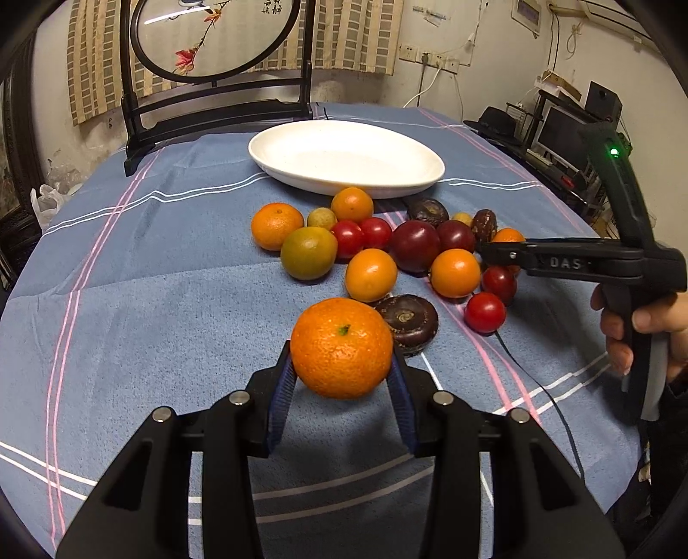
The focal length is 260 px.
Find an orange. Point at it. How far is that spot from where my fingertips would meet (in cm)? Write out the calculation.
Where the fingertips would meet: pixel (339, 351), depth ≈ 13.1 cm
Orange: pixel (340, 344), depth ≈ 9.5 cm
Ahead = object depth - fingertip depth = 9.5 - 13.1 = -3.6 cm
Right of the fingertips ≈ 0.0 cm
Down from the fingertips ≈ -1.2 cm
Distance = √(ahead² + right² + down²) = √((-3.6)² + 0.0² + (-1.2)²) = 3.8 cm
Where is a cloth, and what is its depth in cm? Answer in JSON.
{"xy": [139, 307], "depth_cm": 16.0}
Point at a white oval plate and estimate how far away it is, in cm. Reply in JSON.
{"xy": [314, 156], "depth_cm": 33.6}
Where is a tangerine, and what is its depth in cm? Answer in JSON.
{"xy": [352, 202], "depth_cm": 21.6}
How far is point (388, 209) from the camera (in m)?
0.268
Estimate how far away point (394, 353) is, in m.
0.106
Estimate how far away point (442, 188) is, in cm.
31.6
